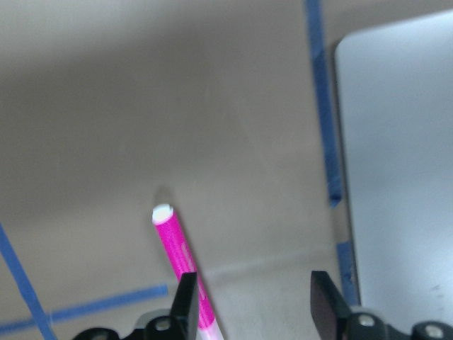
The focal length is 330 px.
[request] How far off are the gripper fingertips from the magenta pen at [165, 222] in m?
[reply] Approximately 0.120 m
